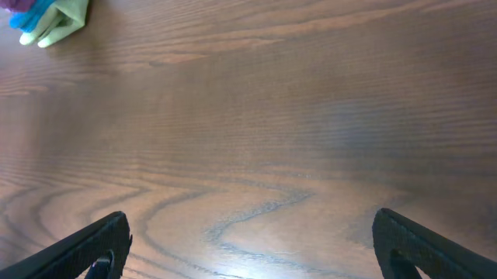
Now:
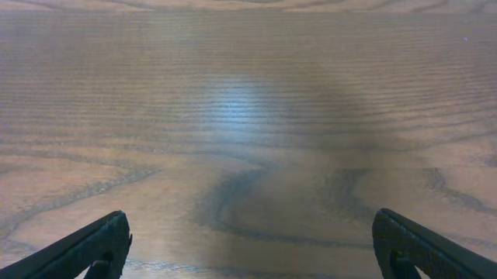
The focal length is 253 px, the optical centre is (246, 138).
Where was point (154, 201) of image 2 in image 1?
[313, 219]
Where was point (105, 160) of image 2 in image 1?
[269, 185]
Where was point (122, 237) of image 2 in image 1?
on the gripper
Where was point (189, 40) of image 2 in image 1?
[320, 66]
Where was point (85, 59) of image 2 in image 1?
[237, 97]
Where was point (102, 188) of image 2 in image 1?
[271, 207]
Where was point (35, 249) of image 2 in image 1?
[236, 248]
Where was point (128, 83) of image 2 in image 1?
[275, 116]
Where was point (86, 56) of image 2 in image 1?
[238, 95]
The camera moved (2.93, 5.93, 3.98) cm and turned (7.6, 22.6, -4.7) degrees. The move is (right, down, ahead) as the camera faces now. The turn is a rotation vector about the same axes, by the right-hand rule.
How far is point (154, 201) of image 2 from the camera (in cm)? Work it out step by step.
In image 1: (313, 219)
Lens distortion: small
Corrected for the turn = (313, 219) rotated by (-7.6, -22.6, 4.7) degrees = (204, 257)
Parallax in y = 257 − 201 = 56 px
Pixels from centre = 257 − 138 = 119 px
Depth = (focal length × move down − pixels from centre × move ahead) ÷ parallax = (253 × 5.93 − 119 × 3.98) ÷ 56 = (1500.29 − 473.62) ÷ 56 = 1026.67 ÷ 56 = 18.3 cm
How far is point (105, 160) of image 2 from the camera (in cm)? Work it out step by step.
In image 1: (269, 185)
Lens distortion: small
Corrected for the turn = (269, 185) rotated by (-7.6, -22.6, 4.7) degrees = (160, 222)
Parallax in y = 222 − 160 = 62 px
Pixels from centre = 222 − 138 = 84 px
Depth = (focal length × move down − pixels from centre × move ahead) ÷ parallax = (253 × 5.93 − 84 × 3.98) ÷ 62 = (1500.29 − 334.32) ÷ 62 = 1165.97 ÷ 62 = 18.8 cm
